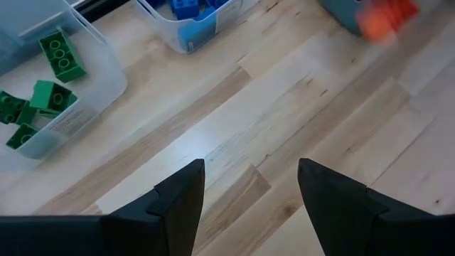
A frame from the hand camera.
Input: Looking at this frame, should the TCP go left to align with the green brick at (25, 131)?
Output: Yes
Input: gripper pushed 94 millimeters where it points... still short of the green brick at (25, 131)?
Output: Yes
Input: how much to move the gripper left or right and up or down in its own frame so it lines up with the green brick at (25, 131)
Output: Left 259 millimeters, down 41 millimeters
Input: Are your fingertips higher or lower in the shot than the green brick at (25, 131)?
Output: Lower
